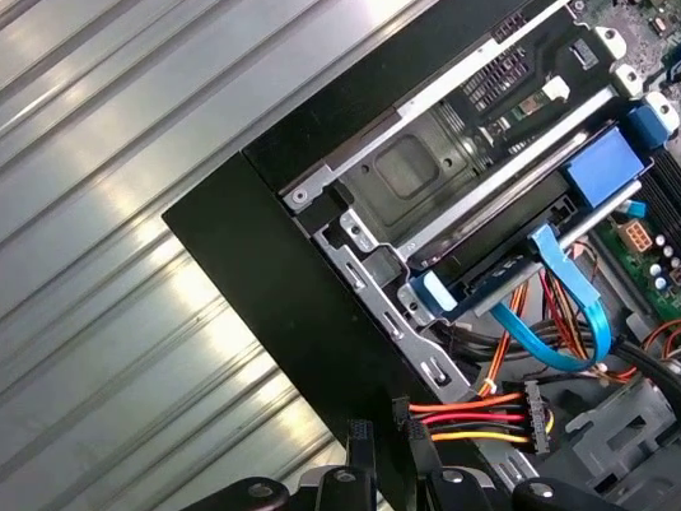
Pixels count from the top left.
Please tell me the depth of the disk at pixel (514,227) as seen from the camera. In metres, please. 0.196 m, roughly.
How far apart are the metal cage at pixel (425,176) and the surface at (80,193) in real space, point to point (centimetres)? Best guess: 23.7 cm.
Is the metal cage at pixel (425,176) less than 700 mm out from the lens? yes
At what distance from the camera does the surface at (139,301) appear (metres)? About 0.351 m from the camera.
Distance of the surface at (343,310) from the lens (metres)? Approximately 0.175 m.
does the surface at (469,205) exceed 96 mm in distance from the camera yes
